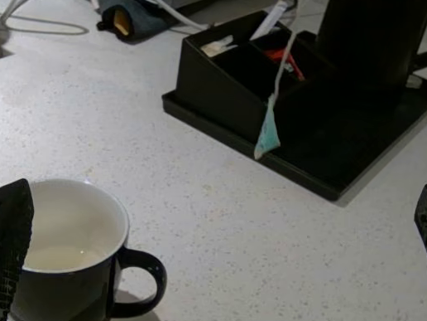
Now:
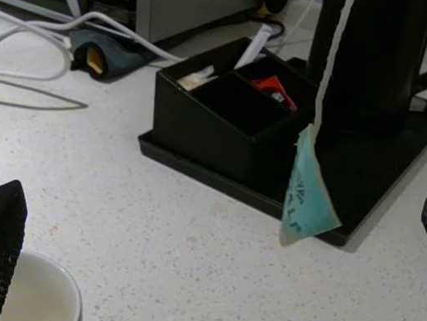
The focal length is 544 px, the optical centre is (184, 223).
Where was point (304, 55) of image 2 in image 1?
[314, 28]
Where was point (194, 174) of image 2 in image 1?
[210, 132]
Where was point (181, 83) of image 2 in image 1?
[204, 50]
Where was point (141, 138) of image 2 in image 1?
[165, 97]
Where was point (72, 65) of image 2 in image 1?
[99, 25]
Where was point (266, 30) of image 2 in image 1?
[281, 5]
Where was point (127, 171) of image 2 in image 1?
[151, 125]
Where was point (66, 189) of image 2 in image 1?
[98, 138]
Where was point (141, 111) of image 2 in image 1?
[164, 72]
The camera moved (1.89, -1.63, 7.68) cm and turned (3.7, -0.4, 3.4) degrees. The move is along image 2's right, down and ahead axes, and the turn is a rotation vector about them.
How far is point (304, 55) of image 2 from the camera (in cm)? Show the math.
Same point in image 1: (314, 28)
Lens distortion: small
With the camera's turn undone = (314, 28) rotated by (-3.7, 0.4, -3.4) degrees = (305, 59)
Disparity in y = 59 - 55 = 4 px, too small to triangulate
Depth by eye: about 83.6 cm
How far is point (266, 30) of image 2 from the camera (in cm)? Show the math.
Same point in image 1: (281, 5)
Lens distortion: small
With the camera's turn undone = (281, 5) rotated by (-3.7, 0.4, -3.4) degrees = (271, 39)
Disparity in y = 39 - 30 = 9 px, too small to triangulate
Depth by eye: about 60.7 cm
